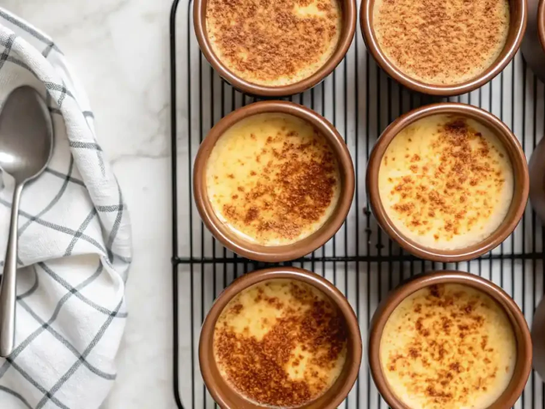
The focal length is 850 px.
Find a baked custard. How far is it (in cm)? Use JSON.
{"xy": [445, 182], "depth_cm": 44.9}
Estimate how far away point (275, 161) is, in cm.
44.7
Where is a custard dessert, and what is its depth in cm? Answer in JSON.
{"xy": [273, 179], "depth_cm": 44.8}
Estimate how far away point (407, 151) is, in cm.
44.7
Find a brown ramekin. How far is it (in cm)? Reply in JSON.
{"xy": [517, 188], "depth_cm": 44.6}
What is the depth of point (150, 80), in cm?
47.4
